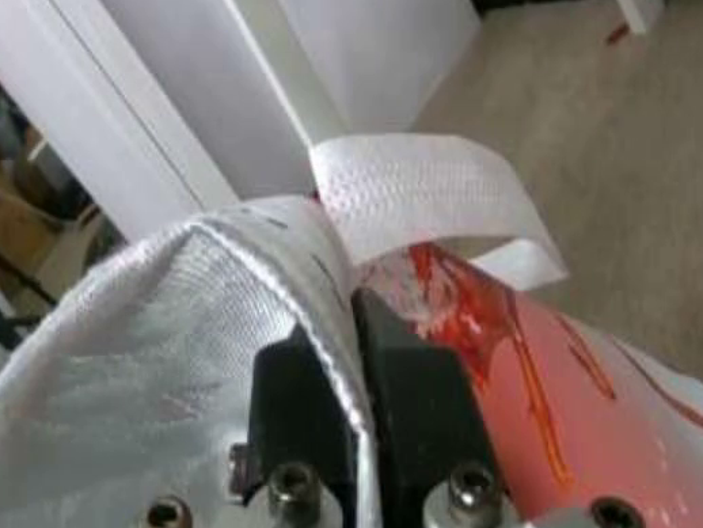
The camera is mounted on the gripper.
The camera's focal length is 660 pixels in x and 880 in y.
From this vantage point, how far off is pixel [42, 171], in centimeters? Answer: 348.2
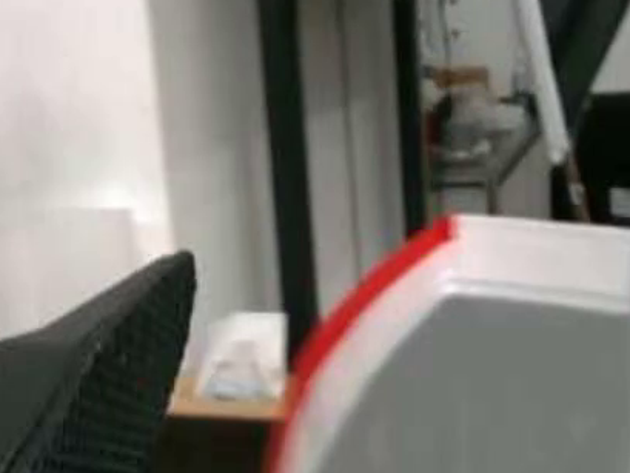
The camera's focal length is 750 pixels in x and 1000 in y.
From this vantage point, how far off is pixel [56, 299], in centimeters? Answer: 93.8
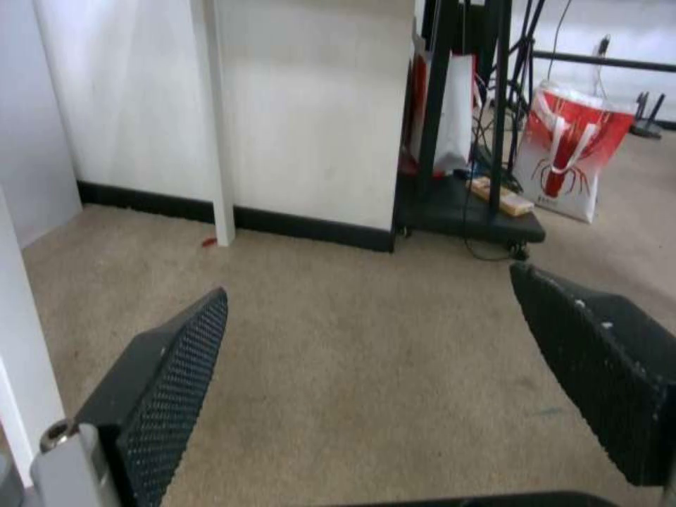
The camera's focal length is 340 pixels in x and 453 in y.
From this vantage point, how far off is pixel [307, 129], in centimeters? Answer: 84.3
